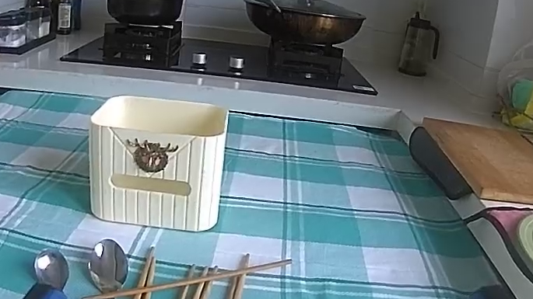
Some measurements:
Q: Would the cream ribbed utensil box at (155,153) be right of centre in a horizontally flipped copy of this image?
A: Yes.
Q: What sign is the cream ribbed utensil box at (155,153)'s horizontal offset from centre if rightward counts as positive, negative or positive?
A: Negative.
